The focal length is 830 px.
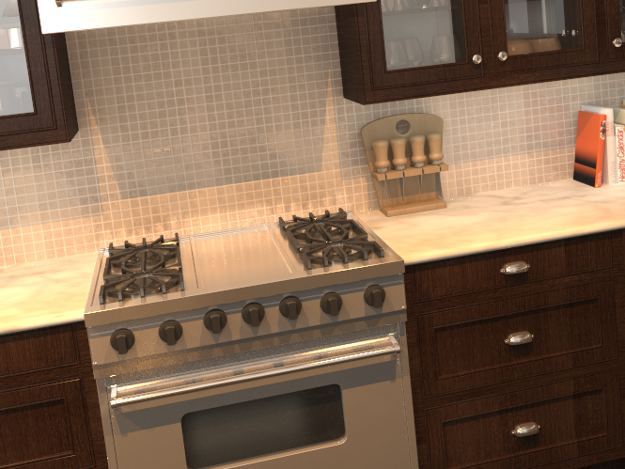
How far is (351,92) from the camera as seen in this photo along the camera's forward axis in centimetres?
286

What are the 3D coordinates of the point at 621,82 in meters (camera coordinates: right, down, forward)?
(1.22, -0.60, 3.18)

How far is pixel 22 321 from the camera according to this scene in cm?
235

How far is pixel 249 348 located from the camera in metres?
2.46

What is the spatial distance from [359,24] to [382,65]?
0.50ft

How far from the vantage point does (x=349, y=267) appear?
244cm

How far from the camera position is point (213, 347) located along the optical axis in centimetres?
244

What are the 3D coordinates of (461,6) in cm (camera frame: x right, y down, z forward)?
(50, -76, 269)

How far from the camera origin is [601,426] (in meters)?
2.82

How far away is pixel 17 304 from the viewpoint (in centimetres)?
248

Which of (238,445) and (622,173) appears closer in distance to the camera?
(238,445)

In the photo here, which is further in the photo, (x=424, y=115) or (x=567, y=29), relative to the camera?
(x=424, y=115)

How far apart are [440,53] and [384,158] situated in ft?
1.44

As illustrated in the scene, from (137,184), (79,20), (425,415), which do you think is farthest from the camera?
(137,184)

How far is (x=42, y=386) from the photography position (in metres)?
2.42

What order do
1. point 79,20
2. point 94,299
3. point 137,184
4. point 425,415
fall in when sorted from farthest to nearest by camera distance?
point 137,184
point 425,415
point 94,299
point 79,20

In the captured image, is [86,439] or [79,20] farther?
[86,439]

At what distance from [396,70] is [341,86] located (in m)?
0.33

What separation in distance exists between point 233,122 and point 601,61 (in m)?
1.32

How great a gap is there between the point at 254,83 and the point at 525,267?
1128 mm

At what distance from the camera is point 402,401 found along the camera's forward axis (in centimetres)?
263

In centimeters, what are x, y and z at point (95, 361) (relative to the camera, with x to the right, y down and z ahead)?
(-59, 34, 238)

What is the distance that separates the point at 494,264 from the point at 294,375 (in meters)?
0.70
